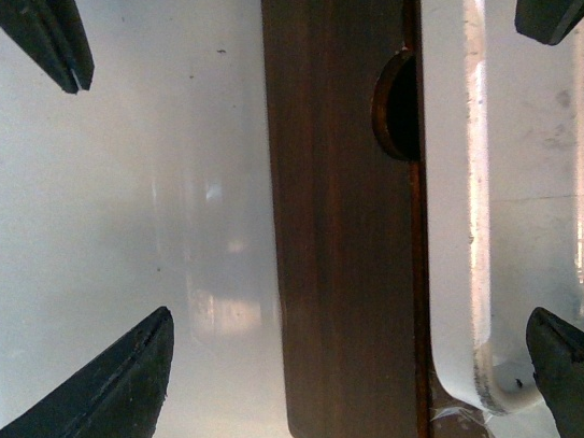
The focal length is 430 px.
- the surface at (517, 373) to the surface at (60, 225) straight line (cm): 19.3
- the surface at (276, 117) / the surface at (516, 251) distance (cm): 15.9
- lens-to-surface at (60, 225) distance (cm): 20.1
